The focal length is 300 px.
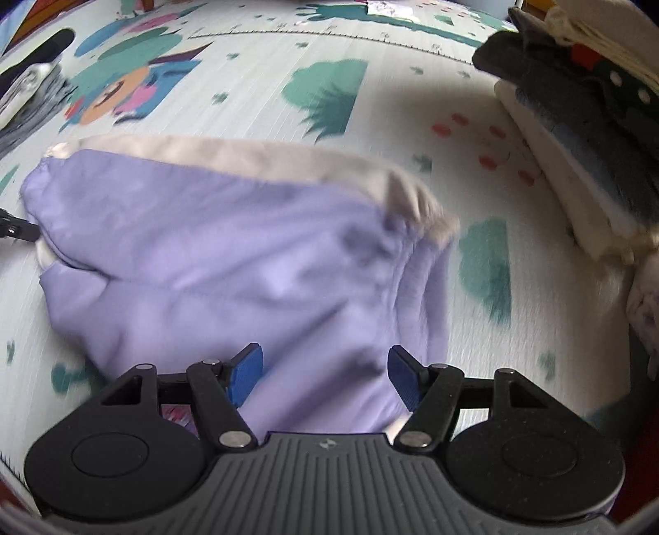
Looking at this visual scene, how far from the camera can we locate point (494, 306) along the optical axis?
210 millimetres

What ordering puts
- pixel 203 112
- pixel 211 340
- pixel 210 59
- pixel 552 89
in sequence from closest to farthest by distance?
pixel 211 340 < pixel 552 89 < pixel 203 112 < pixel 210 59

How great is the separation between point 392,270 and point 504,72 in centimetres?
27.8

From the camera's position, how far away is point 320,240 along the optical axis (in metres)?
0.178

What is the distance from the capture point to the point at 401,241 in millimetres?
186

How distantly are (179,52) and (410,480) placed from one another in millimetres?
640

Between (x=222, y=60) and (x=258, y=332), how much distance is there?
44.7 cm

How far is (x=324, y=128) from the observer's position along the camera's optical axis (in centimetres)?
28.8

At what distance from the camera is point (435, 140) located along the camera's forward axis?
28.8 centimetres

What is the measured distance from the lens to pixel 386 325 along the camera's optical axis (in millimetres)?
161

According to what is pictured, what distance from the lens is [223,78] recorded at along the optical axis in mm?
341

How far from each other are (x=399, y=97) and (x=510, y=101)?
0.160 meters

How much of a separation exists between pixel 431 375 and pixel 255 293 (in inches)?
4.03

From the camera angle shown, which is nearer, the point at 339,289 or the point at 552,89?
the point at 339,289

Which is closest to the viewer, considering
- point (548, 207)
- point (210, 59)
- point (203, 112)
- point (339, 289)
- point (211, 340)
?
point (211, 340)

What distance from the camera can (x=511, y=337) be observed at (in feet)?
0.654

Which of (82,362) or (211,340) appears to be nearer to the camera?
(211,340)

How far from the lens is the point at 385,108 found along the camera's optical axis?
1.014 ft

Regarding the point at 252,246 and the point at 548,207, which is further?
the point at 548,207

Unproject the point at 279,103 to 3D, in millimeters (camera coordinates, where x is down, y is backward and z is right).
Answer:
(-200, -308, -53)

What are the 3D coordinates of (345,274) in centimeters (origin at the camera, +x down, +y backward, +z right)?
(-0.2, -17.1, 1.2)

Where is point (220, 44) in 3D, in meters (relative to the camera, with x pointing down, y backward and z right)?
(-0.414, -0.403, -0.185)

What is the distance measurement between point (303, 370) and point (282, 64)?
410 millimetres
